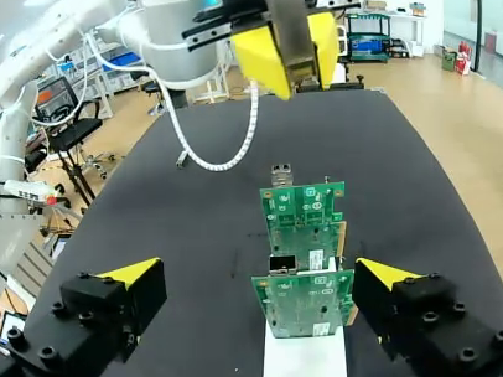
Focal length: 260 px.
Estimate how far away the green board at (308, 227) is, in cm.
22.3
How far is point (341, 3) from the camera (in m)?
0.157
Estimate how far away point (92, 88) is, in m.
3.697
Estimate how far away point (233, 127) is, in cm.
61.4
